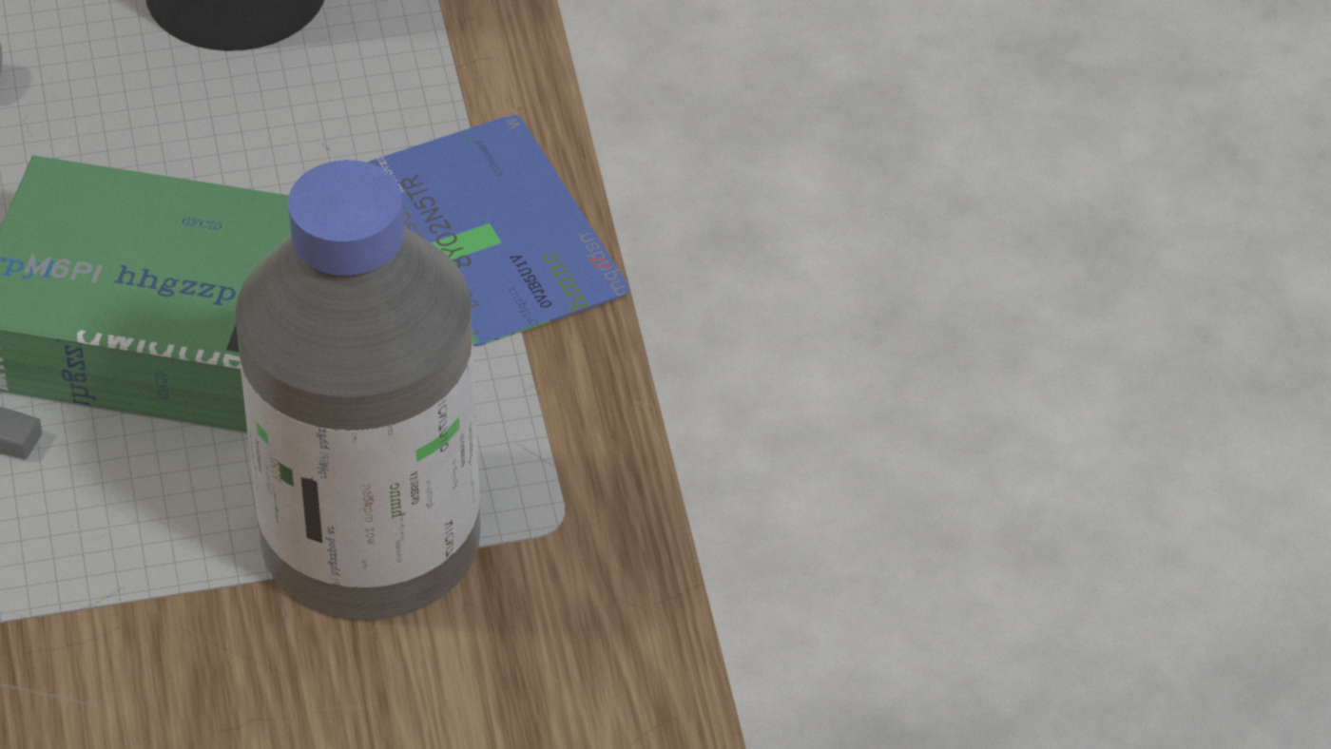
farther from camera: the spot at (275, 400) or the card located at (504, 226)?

the card located at (504, 226)

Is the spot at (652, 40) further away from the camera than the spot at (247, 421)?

yes

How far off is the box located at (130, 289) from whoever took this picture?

1.172 m

